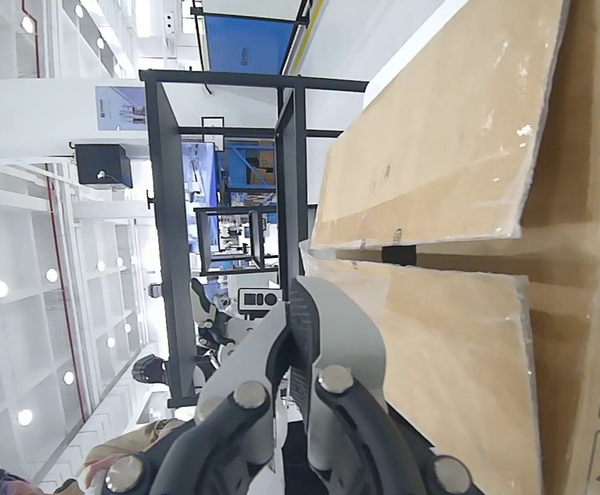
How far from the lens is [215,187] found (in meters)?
2.904

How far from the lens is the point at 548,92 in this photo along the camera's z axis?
113 mm

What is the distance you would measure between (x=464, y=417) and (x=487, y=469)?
24 millimetres

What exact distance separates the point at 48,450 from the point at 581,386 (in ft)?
18.512

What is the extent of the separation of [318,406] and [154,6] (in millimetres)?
6352

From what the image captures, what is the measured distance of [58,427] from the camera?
4149 mm

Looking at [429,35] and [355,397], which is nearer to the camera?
[355,397]

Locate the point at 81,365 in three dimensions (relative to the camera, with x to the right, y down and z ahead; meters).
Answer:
(-3.014, 1.622, 4.480)

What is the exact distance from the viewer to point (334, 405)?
0.075 metres

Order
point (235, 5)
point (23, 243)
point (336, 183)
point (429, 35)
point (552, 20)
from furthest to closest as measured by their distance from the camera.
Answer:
point (23, 243) → point (235, 5) → point (429, 35) → point (336, 183) → point (552, 20)

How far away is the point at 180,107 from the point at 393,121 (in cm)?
334.8

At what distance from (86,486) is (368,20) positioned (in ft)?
7.000

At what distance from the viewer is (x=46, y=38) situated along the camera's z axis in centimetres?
402.9

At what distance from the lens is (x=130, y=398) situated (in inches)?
182.66

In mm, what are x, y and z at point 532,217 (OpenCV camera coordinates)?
(90, -12, 129)

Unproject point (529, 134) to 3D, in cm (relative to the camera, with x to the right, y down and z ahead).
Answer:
(8.0, -4.0, 11.8)

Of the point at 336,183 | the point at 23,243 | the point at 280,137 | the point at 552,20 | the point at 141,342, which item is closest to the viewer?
the point at 552,20

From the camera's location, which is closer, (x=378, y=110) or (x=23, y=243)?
(x=378, y=110)

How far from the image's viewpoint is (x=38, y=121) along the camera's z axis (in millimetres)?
2942

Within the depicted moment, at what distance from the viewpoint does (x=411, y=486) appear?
58 millimetres

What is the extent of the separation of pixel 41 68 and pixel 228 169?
3.025 metres

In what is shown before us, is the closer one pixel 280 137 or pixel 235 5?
pixel 280 137

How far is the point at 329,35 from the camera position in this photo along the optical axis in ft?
7.246
